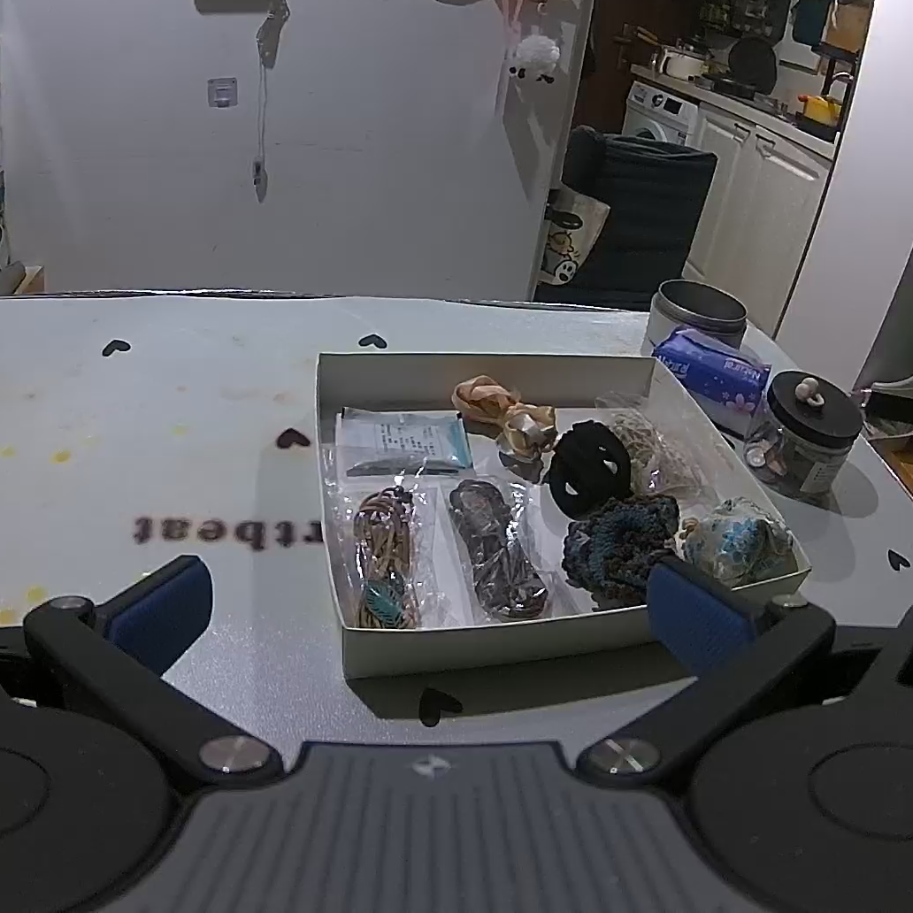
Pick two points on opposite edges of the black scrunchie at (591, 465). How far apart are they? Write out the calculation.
Real size ~ 6.5 cm
Opposite edges: (548, 485), (625, 449)
Apparent size = sqrt((625 - 548)**2 + (485 - 449)**2) = 85 px
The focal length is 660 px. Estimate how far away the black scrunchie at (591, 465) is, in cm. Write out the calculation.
Depth = focal length * real size / apparent size = 660 * 6.5 / 85 = 50.5 cm
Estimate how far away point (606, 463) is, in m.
0.490
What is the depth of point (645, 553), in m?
0.399
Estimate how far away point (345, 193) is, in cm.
126.1
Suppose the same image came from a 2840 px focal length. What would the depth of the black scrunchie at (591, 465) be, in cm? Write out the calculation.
Depth = focal length * real size / apparent size = 2840 * 6.5 / 85 = 217.2 cm
